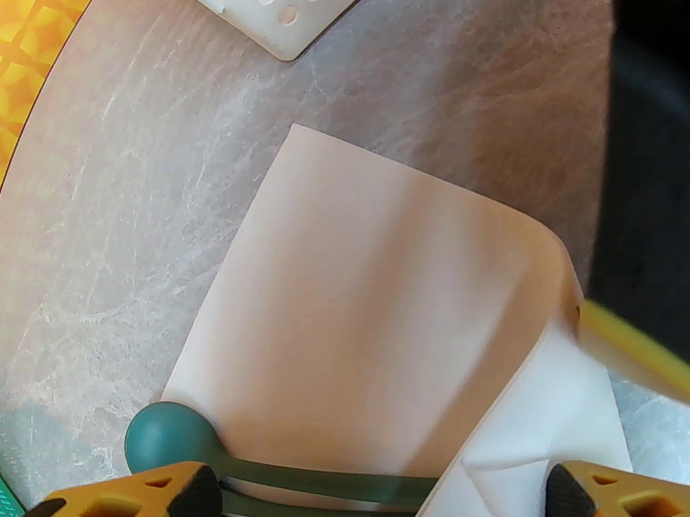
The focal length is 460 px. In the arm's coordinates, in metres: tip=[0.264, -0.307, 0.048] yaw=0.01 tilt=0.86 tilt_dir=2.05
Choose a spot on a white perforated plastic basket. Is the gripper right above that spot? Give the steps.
White perforated plastic basket: pixel (283, 7)
Spot straight below the gripper: (406, 444)
Gap right in the picture ≈ -0.033 m
Gap up in the picture ≈ 0.155 m
Picture right, in the arm's axes = (cos(yaw), sin(yaw)) = (cos(0.01), sin(0.01)) = (1.000, 0.010)
Picture up, in the arm's axes = (-sin(yaw), cos(yaw)) = (-0.010, 1.000)
Move = gap right * picture right + gap up * picture up = -0.033 * (1.000, 0.010) + 0.155 * (-0.010, 1.000) = (-0.035, 0.155) m
Target = tip + move = (0.264, -0.307) + (-0.035, 0.155) = (0.229, -0.152) m
Length of the move = sqrt((-0.035)^2 + 0.155^2) = 0.159 m
Lined up (within 0.02 m)? 0.159 >= 0.02, so no
